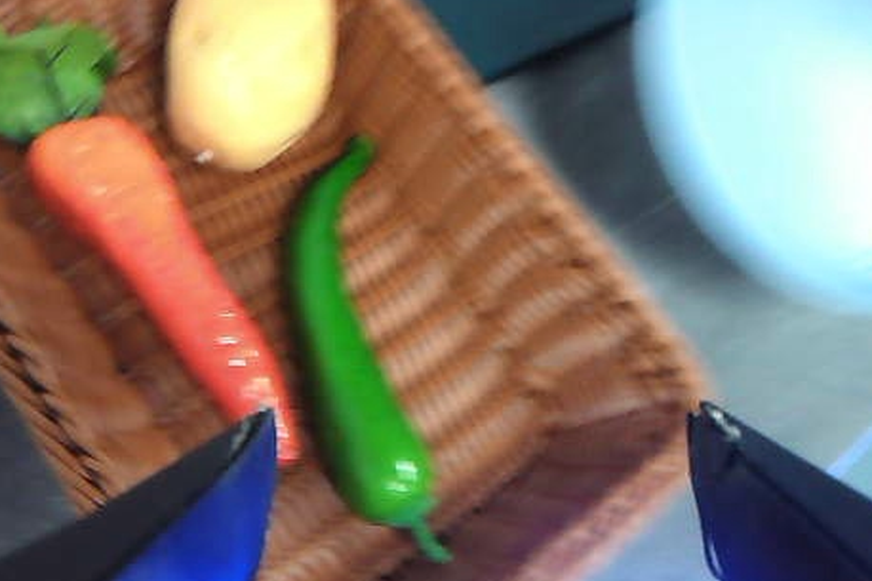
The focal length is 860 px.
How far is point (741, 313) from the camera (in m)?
0.414
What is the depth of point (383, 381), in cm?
29.9
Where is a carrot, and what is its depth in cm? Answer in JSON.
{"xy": [158, 261], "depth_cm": 29.1}
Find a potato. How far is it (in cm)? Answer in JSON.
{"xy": [248, 52], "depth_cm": 31.0}
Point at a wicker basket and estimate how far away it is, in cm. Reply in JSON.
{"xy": [492, 210], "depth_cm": 34.3}
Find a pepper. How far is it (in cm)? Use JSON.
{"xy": [349, 355], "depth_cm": 29.9}
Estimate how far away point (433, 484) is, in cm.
29.2
